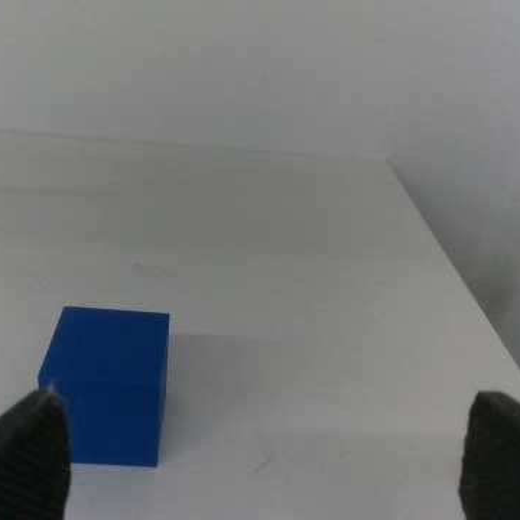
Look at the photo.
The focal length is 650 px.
Q1. Along the gripper's pointing direction, would the small matte blue cube lie beyond a 0.06 m advance? Return a boolean.
A1. true

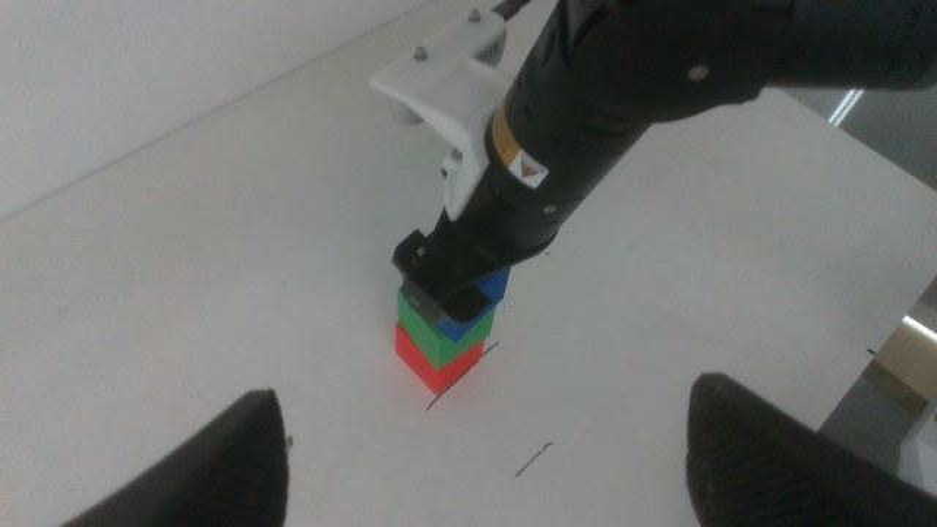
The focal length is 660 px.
Q2. Along the gripper's pointing direction, would the matte green cube lie beyond a 0.2 m advance? Return a boolean.
A2. true

